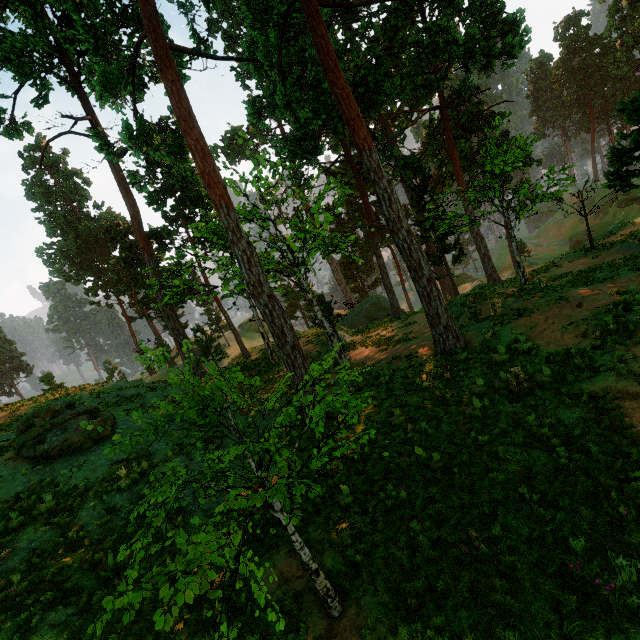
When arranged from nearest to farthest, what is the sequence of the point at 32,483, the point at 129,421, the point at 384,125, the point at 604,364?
the point at 604,364 < the point at 32,483 < the point at 129,421 < the point at 384,125

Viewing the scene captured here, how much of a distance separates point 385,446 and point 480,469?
9.49 ft

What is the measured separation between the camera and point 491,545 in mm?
5648

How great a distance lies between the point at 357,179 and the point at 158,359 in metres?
25.2

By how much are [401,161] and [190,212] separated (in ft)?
65.0

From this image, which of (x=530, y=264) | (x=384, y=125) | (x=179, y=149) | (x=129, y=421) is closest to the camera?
(x=129, y=421)

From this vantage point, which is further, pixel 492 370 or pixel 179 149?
pixel 179 149

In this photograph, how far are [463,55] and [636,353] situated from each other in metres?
25.7

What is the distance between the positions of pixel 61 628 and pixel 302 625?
466cm

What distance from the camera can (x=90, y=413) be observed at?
12602 mm

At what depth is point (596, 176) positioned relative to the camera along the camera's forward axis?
2522 inches

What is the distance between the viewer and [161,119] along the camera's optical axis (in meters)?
30.0

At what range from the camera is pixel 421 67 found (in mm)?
30344

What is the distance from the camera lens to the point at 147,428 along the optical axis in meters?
4.57

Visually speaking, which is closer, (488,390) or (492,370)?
(488,390)

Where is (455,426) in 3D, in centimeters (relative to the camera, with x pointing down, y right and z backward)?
(307, 390, -921)

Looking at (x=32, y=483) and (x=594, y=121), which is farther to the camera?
(x=594, y=121)

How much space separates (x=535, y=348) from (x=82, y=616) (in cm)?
1396

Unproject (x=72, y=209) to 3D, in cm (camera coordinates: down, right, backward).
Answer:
(-1887, -4227, -5466)

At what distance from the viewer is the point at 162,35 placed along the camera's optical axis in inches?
447

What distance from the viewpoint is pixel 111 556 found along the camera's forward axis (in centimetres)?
759

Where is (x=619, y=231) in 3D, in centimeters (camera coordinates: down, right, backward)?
(-758, 2564, -2739)

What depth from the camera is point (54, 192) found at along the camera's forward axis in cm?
5072
